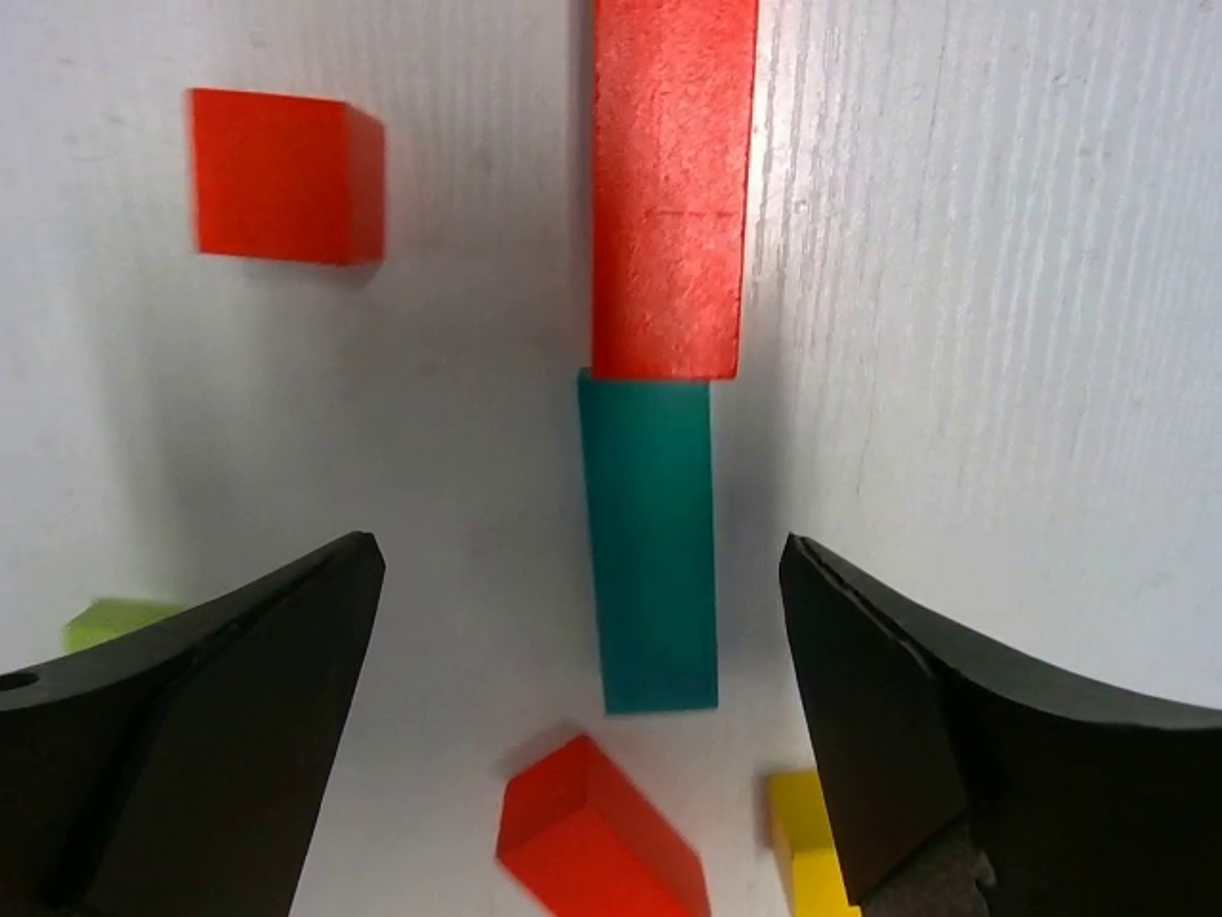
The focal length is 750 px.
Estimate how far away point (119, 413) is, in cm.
15.2
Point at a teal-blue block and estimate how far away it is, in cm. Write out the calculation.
Position in the image: (646, 430)
Edges: (593, 543), (713, 537)
Span in the image = sqrt((713 - 593)^2 + (543 - 537)^2) = 120 px
Real span ≈ 2.4 cm
Distance from the camera = focal length * real span / span in the image = 750 * 2.4 / 120 = 15.0 cm
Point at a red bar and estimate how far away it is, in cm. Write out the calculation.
Position in the image: (673, 58)
Edges: (594, 188), (744, 190)
Span in the image = sqrt((744 - 594)^2 + (190 - 188)^2) = 150 px
Real span ≈ 2.4 cm
Distance from the camera = focal length * real span / span in the image = 750 * 2.4 / 150 = 12.0 cm
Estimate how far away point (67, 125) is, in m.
0.14
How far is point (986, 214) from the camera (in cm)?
14.5
